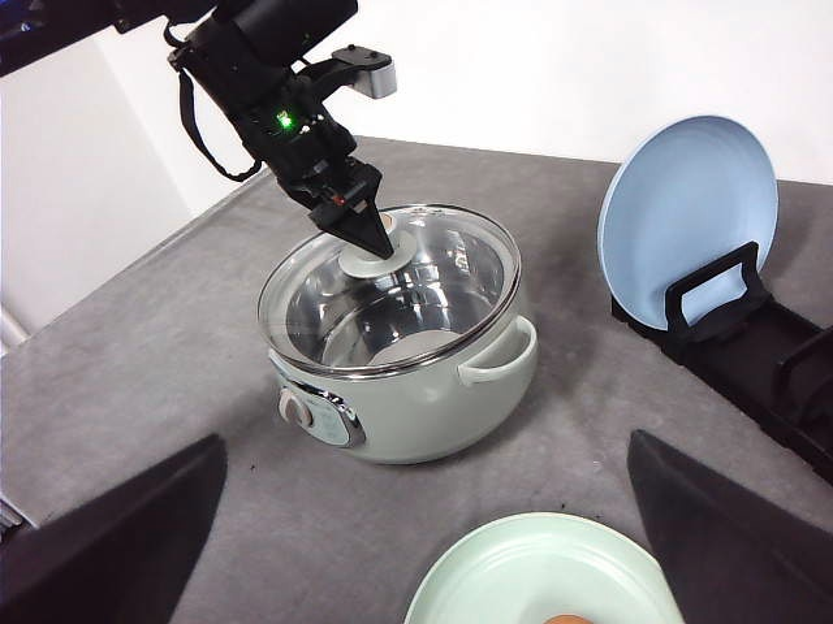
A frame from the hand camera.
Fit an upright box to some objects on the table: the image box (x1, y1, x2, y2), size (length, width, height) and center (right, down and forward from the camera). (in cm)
white electric cooking pot: [258, 204, 538, 463], [23.0, 21.4, 16.6], [-1.3, 2.0, 55.2] cm

